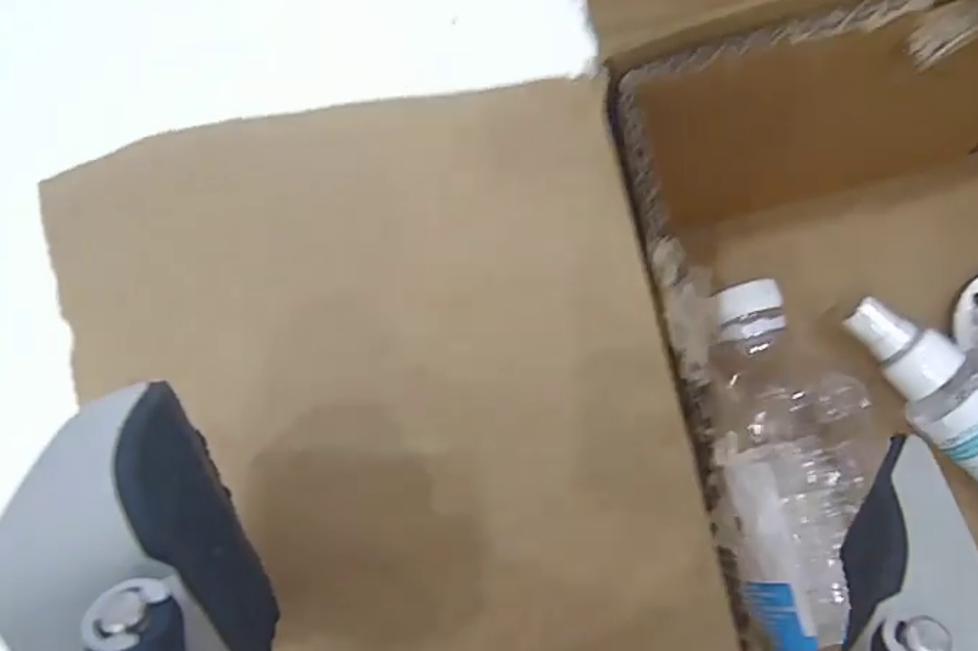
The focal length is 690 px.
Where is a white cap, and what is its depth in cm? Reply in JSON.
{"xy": [919, 362], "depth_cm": 26.7}
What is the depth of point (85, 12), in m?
0.359
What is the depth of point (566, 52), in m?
0.321
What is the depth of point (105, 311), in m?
0.160
